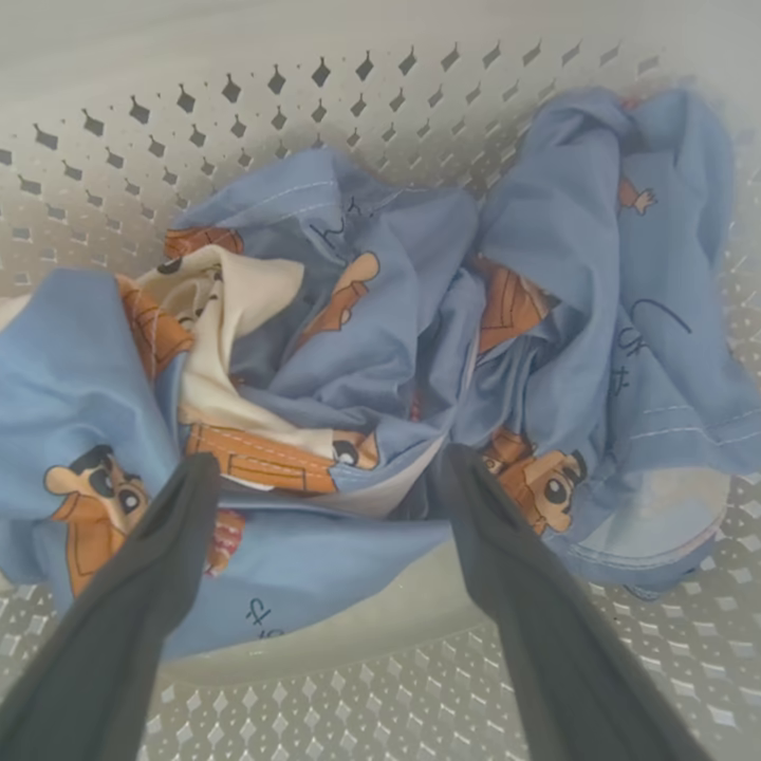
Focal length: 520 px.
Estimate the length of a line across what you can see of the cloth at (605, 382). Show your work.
Physical size ≈ 17.2 cm
Edges: (563, 95), (635, 583)
Size in pixels = √((635 - 563)² + (583 - 95)²) = 493 px
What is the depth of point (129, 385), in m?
0.133
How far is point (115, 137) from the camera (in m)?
0.142
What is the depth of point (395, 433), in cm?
14.4
